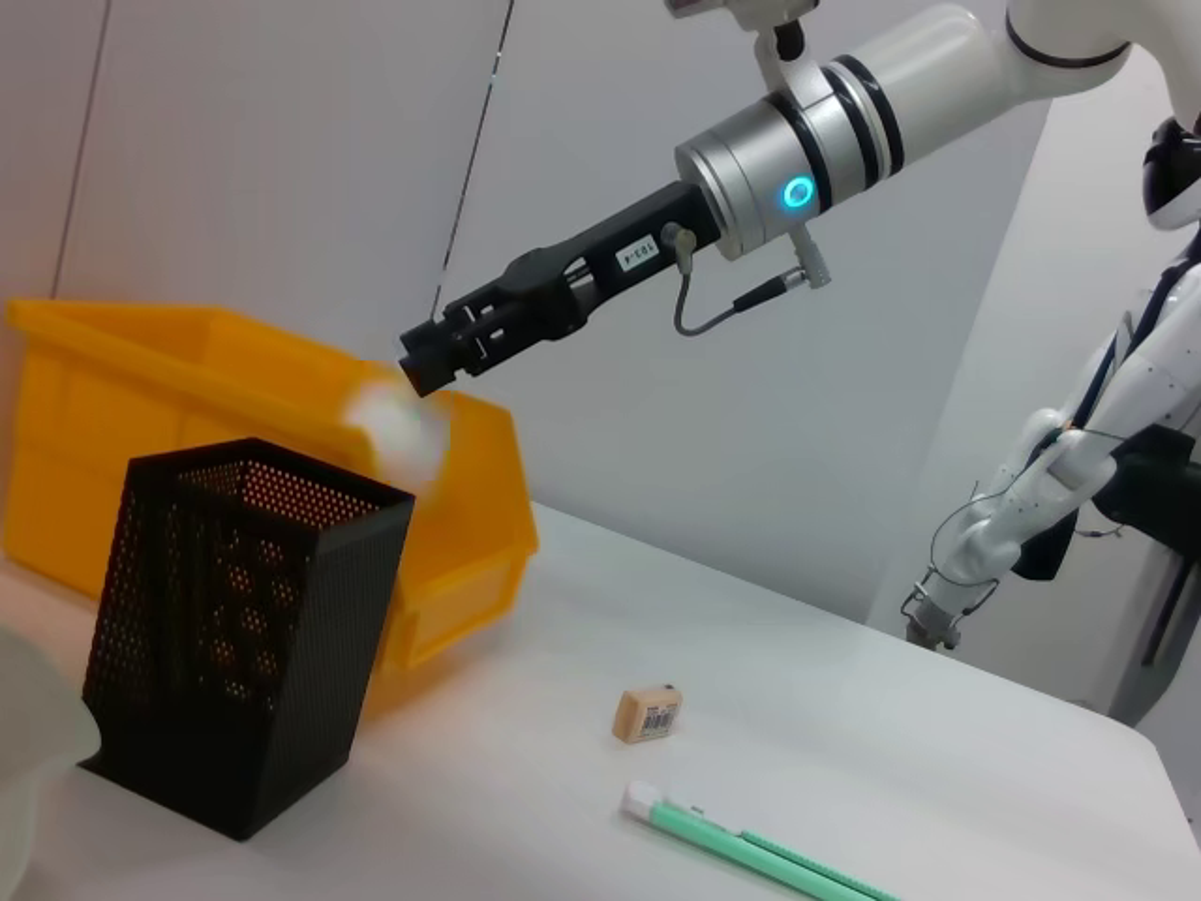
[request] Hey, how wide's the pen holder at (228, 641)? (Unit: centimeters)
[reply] Somewhere near 9.8 cm.
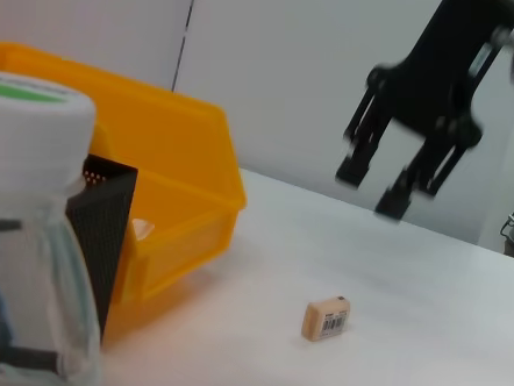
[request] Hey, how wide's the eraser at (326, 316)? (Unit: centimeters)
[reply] Somewhere near 3.4 cm.
